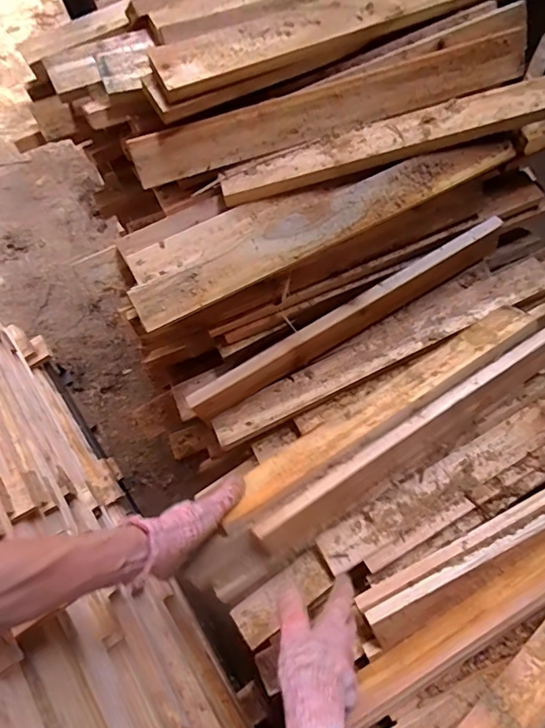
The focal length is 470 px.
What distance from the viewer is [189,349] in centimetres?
70.8

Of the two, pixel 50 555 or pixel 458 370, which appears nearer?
pixel 50 555

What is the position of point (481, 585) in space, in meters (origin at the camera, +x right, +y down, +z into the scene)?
(0.257, 0.273, 0.563)

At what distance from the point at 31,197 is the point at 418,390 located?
4.036ft

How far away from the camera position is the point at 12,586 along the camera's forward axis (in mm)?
359

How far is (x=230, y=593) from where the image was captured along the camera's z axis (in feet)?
1.847

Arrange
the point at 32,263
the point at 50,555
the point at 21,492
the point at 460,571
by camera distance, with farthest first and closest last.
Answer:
the point at 32,263 → the point at 21,492 → the point at 460,571 → the point at 50,555

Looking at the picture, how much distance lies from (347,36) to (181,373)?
0.490 metres

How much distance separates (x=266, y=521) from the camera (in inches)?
21.78

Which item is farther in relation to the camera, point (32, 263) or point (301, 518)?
point (32, 263)

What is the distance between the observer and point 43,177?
1.348 metres

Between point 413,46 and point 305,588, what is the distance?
0.680 m

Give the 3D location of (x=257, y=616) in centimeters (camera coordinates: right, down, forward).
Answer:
(-1.9, 31.4, 57.6)

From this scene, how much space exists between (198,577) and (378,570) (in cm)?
22.1

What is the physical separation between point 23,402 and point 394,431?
64.0cm

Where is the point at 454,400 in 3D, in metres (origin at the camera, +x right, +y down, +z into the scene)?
(0.227, 0.045, 0.580)

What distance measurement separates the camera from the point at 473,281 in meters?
0.673

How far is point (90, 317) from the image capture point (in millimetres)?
1239

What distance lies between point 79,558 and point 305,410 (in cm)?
33.9

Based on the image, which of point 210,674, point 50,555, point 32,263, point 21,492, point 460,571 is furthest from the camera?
point 32,263

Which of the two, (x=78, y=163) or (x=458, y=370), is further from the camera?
(x=78, y=163)

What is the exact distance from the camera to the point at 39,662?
49.5cm

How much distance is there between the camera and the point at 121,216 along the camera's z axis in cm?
73.5
